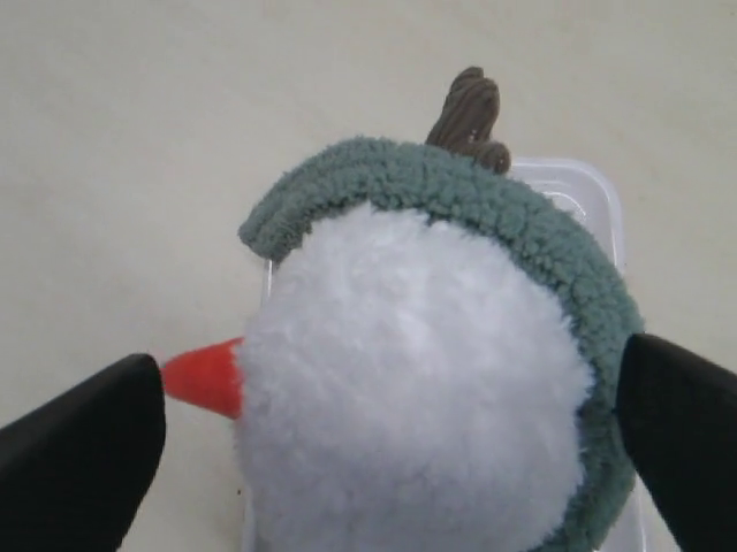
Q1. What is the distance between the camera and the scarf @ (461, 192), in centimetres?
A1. 14.6 centimetres

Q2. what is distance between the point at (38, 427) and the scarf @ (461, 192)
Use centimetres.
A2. 10.4 centimetres

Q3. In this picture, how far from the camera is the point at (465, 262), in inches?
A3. 5.2 inches

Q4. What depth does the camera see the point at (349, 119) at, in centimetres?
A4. 34.7 centimetres

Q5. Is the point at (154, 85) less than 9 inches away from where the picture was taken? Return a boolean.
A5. false

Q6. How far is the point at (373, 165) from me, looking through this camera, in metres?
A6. 0.164 metres

